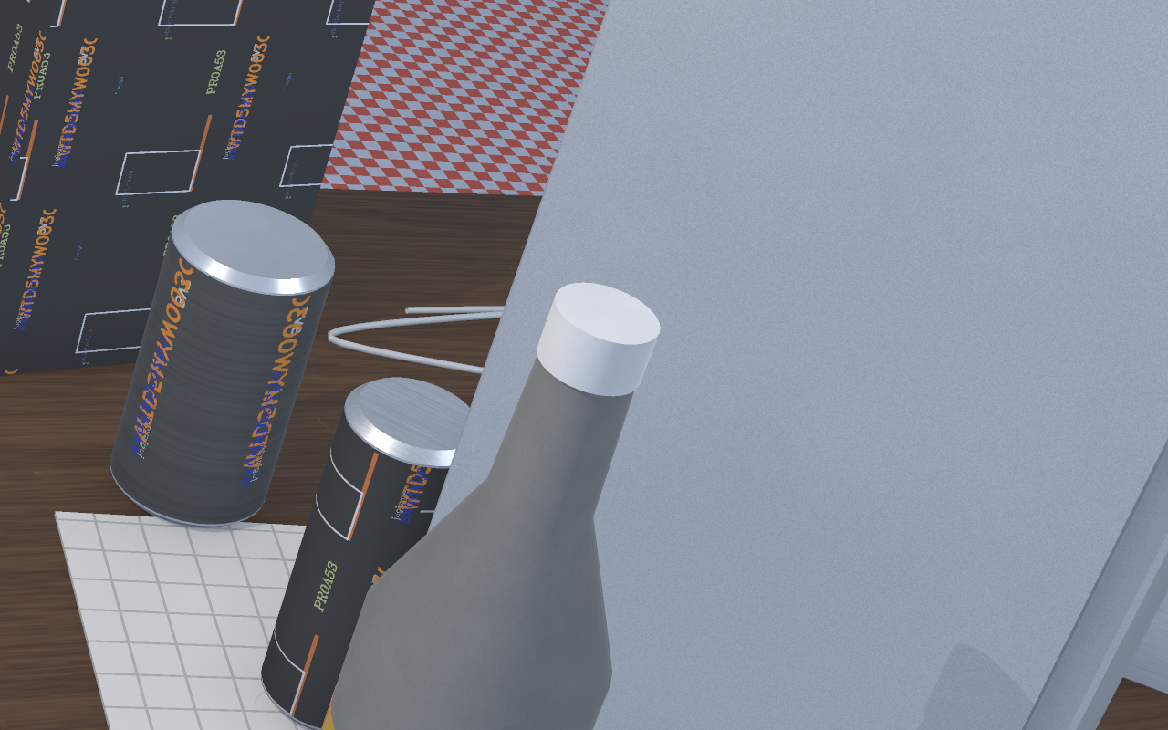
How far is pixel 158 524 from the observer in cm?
111.1

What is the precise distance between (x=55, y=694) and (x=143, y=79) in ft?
0.863

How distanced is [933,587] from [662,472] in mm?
95

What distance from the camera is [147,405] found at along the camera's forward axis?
1093mm

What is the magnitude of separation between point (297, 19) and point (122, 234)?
11.8 centimetres

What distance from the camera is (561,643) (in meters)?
0.769

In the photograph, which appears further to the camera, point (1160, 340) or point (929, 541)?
point (929, 541)

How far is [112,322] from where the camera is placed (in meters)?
1.186

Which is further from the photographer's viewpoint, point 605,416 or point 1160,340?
point 1160,340

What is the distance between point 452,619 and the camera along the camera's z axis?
0.764 meters

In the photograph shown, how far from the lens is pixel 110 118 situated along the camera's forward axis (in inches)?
44.06

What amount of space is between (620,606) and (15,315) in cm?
36.2

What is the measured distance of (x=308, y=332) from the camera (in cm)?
108.4

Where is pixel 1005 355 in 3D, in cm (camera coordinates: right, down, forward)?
(12.6, -0.3, 82.0)

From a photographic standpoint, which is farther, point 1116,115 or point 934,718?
point 934,718

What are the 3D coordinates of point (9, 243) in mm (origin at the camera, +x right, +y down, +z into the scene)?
(-237, -50, 1128)

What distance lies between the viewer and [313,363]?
1.253 meters
